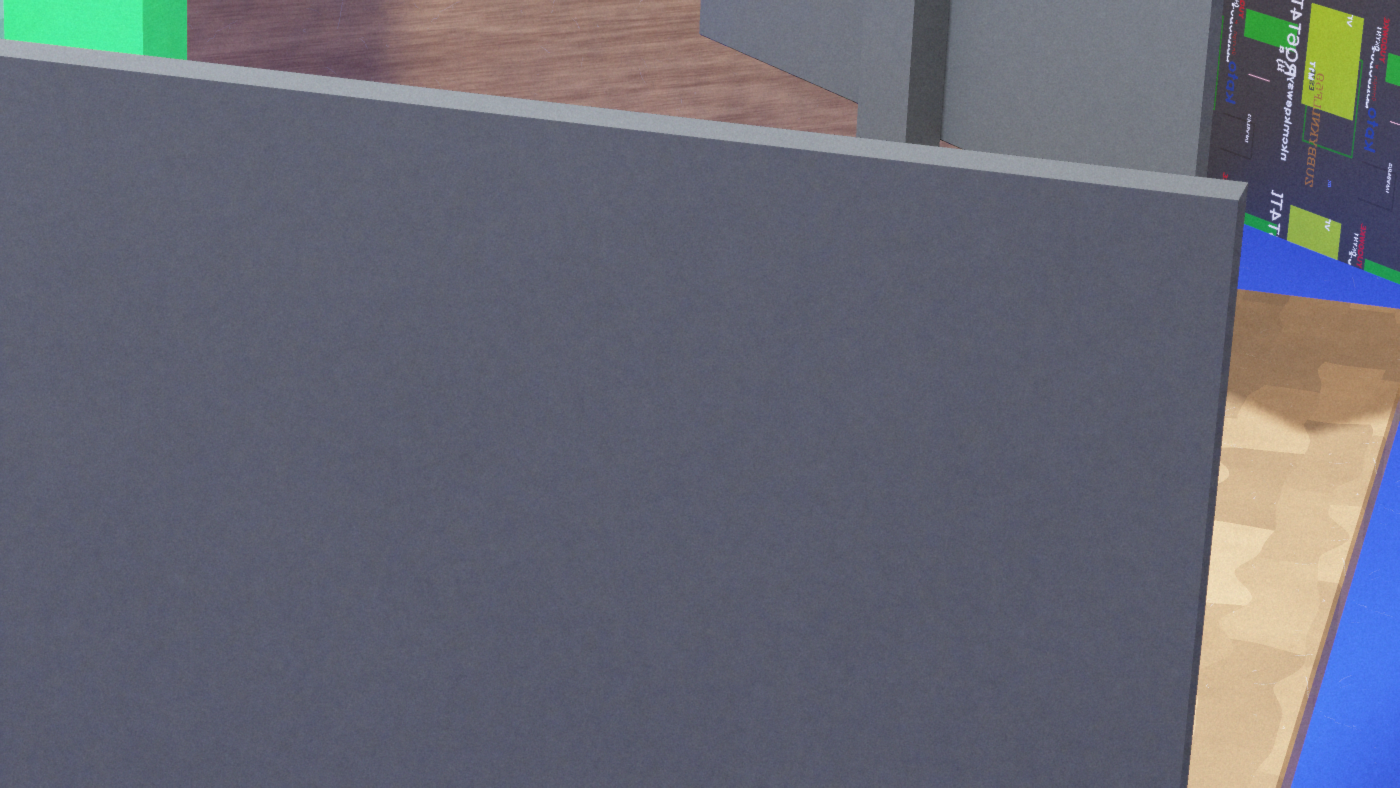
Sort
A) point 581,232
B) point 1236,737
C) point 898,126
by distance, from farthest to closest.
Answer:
point 898,126
point 1236,737
point 581,232

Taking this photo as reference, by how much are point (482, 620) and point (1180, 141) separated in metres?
0.903

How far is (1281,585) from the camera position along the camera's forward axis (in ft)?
5.633

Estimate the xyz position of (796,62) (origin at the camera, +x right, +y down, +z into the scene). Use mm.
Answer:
(63, -215, 2170)

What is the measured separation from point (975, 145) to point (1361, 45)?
12.208 ft

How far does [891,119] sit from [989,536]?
1.095 metres

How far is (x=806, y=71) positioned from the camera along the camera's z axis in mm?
2160

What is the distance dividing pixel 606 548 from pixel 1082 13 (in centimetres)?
96.8

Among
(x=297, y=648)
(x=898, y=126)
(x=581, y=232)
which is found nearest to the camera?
(x=581, y=232)

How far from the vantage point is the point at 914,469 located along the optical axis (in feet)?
3.134

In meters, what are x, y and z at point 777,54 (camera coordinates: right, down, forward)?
(0.051, -0.222, 2.189)

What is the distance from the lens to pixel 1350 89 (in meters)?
5.613

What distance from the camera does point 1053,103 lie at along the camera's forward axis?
6.317 ft

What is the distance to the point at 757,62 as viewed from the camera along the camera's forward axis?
5.399 m

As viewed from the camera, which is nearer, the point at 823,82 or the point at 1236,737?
the point at 1236,737

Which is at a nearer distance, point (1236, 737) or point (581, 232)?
point (581, 232)

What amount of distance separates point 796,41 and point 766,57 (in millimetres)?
41

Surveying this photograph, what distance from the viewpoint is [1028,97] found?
6.387 feet

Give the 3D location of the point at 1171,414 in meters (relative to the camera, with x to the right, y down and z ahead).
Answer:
(0.131, 0.006, 0.929)

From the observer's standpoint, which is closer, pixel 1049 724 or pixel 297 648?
pixel 1049 724

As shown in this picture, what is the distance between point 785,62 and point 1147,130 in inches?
15.31

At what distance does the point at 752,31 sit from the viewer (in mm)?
2214

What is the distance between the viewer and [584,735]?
3.319 ft
